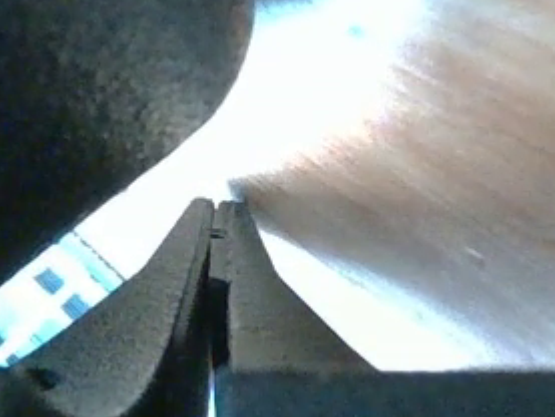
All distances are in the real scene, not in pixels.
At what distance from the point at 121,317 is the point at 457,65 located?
4.8 centimetres

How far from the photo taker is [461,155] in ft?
0.237

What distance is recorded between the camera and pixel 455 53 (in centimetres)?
6.1

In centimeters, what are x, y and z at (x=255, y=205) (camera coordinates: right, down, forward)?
(-0.4, -0.1, 13.8)

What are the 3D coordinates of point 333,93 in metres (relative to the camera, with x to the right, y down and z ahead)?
(0.005, -0.011, 0.082)

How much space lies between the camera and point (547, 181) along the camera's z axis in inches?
2.56

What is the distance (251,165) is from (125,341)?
4.3 centimetres

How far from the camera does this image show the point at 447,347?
0.118 meters

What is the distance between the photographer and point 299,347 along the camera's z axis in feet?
0.282

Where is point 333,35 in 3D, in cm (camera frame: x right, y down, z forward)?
(0.5, -1.5, 7.3)

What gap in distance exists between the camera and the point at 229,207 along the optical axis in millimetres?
135

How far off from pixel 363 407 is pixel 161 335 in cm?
5.6

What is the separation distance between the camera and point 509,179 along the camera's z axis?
0.227 ft

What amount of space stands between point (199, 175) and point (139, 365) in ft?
0.247

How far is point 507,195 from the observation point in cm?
7.2

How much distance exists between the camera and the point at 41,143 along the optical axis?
6.7 cm

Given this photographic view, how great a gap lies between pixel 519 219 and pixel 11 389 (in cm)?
4.9
